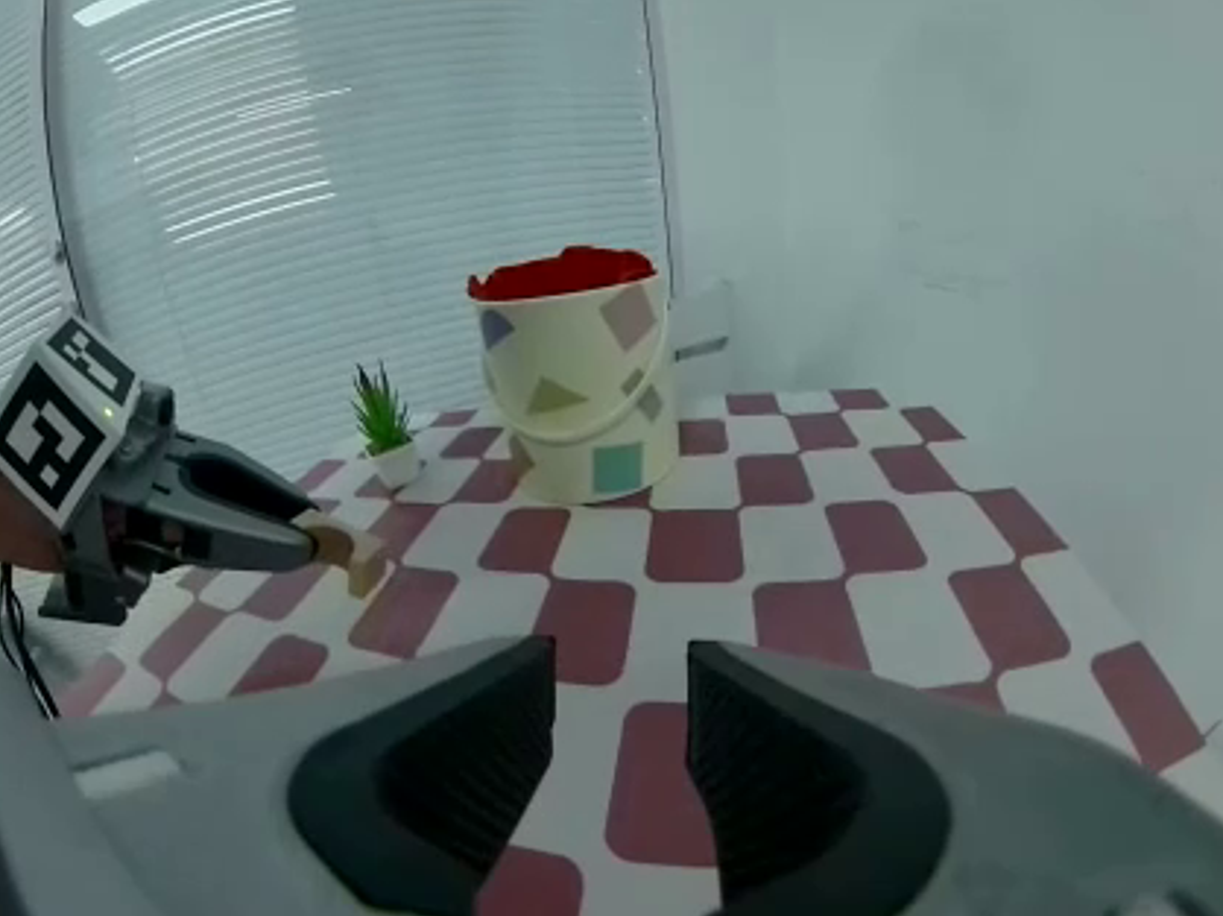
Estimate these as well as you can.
Input: What depth does the camera see the bucket at?
Output: About 34.8 centimeters.
Input: Estimate the bucket's real width, not how big it looks in the image.
Output: About 16.2 centimeters.
